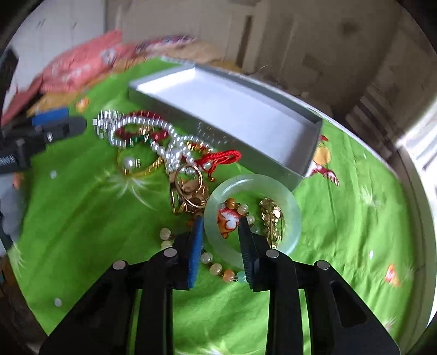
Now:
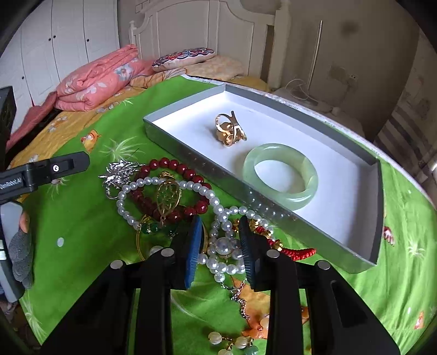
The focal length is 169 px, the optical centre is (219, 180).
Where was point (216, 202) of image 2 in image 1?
[172, 131]
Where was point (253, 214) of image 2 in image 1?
[201, 139]
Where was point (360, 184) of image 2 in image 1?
[303, 135]
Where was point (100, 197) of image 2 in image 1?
[91, 137]
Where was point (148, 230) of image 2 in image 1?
[126, 148]
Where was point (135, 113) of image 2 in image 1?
[120, 84]
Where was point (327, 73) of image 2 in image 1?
[300, 61]
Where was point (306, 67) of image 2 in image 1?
[280, 55]
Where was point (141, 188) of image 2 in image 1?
[124, 126]
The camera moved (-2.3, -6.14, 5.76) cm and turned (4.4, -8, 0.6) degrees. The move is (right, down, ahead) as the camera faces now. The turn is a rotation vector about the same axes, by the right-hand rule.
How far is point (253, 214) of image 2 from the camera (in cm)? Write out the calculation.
Same point in image 1: (201, 139)
Lens distortion: small
With the camera's turn undone = (201, 139) rotated by (-4.4, 8, -0.6) degrees = (224, 153)
Parallax in y = 153 − 214 = -61 px
Pixels from centre = 153 − 180 = -27 px
Depth = (focal length × move down − pixels from centre × move ahead) ÷ parallax = (169 × (-6.14) − (-27) × 5.76) ÷ (-61) = (-1037.66 − (-155.52)) ÷ (-61) = -882.14 ÷ (-61) = 14.5 cm
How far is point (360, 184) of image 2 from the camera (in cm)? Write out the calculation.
Same point in image 1: (303, 135)
Lens distortion: too large to triangulate
Depth ≈ 16.7 cm
